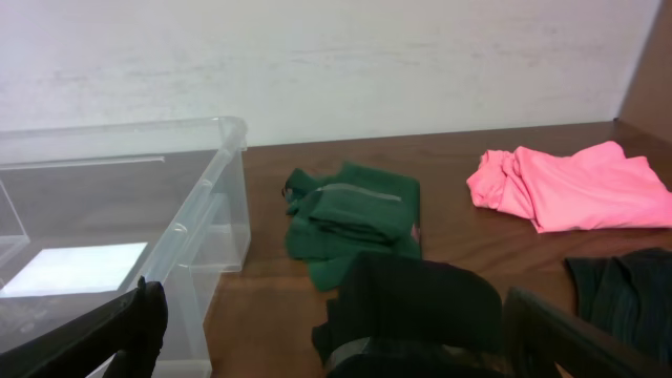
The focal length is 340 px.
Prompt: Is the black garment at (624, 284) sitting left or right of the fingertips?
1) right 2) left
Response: 1) right

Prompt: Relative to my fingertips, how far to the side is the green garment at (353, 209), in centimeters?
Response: 1.8 centimeters right.

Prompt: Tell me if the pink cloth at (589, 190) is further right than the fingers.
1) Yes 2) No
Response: 1) Yes

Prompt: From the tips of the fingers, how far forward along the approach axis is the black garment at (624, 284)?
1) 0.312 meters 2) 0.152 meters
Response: 2) 0.152 meters

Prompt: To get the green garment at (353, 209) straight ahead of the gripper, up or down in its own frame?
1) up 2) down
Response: 2) down

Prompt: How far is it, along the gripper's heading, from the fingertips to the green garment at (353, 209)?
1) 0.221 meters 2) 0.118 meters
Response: 1) 0.221 meters

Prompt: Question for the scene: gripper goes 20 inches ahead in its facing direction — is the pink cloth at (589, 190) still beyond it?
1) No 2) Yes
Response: 1) No

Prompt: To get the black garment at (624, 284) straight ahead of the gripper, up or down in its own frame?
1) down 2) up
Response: 1) down

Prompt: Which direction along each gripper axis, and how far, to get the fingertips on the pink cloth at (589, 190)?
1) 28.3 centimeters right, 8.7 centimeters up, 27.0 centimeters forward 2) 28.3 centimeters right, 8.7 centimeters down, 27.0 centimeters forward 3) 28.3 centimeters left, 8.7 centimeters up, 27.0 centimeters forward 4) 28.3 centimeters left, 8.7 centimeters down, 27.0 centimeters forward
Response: 2) 28.3 centimeters right, 8.7 centimeters down, 27.0 centimeters forward

